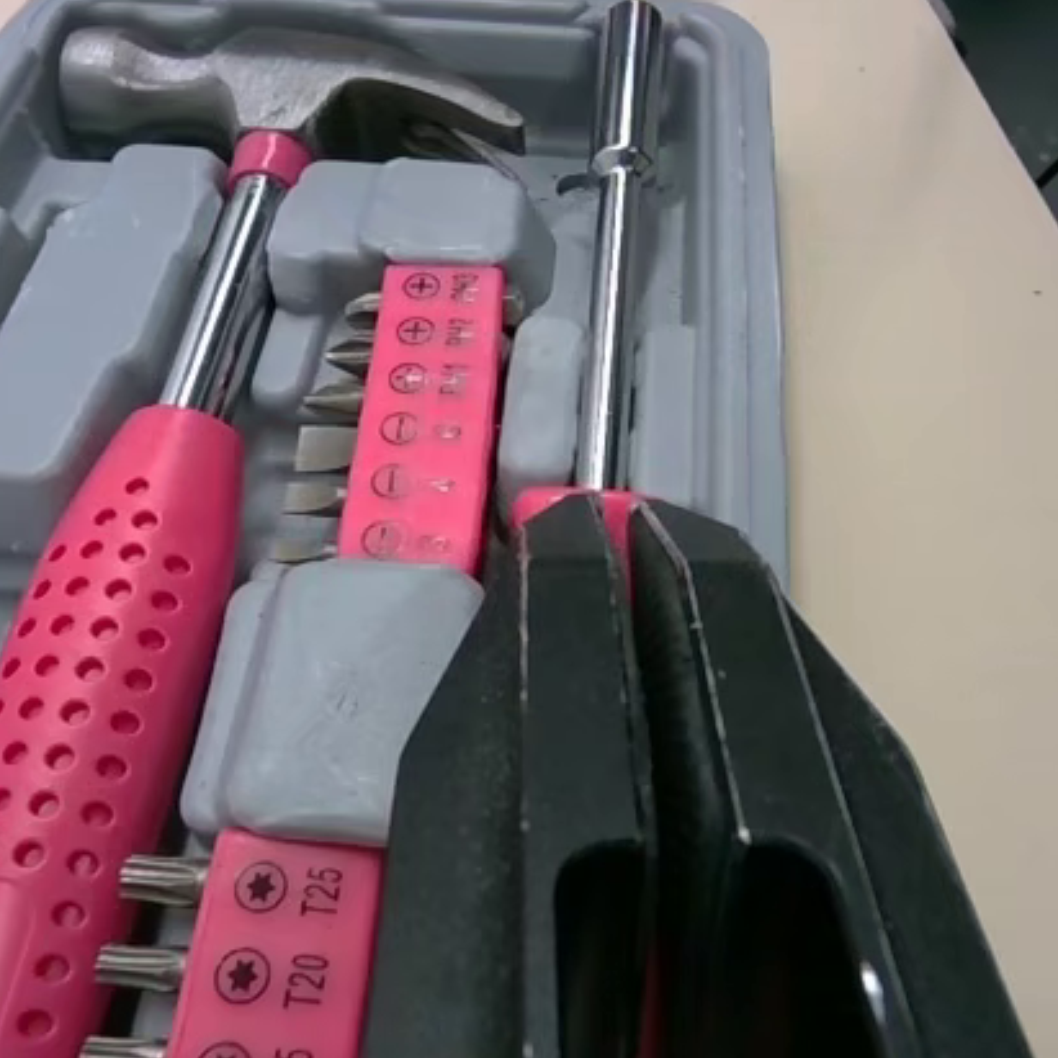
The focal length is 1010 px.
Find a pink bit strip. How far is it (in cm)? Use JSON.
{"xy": [431, 400], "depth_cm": 11.6}
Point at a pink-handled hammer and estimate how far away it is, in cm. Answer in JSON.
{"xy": [47, 711], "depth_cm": 9.5}
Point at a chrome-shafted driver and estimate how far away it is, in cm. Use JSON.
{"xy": [611, 248], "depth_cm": 13.2}
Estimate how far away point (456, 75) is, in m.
0.168
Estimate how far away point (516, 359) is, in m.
0.124
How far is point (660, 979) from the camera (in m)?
0.068
